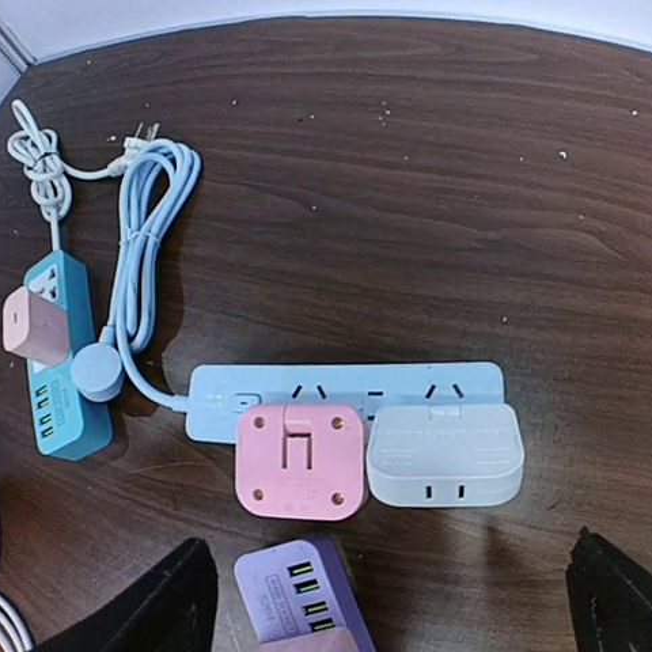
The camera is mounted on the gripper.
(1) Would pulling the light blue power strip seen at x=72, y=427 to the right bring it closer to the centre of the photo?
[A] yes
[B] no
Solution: [A]
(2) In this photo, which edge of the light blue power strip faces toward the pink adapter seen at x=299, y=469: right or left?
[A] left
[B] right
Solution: [B]
